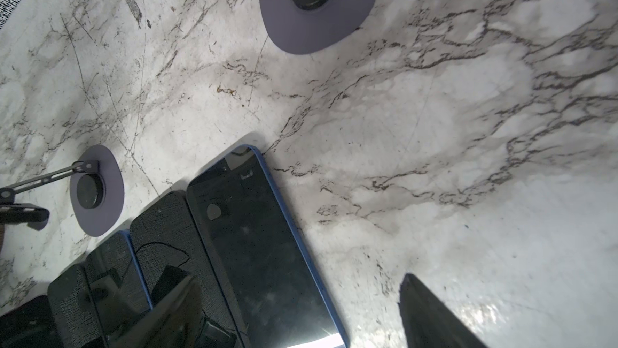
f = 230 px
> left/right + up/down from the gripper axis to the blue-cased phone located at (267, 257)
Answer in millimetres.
17 mm to the left, 40 mm down
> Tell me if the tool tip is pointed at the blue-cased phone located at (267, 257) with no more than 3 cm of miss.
No
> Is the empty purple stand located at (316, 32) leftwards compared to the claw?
No
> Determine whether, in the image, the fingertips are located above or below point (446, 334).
Above
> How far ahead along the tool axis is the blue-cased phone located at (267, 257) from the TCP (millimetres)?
50 mm
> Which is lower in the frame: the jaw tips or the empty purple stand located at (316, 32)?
The jaw tips
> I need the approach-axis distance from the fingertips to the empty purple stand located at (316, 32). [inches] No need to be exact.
5 in
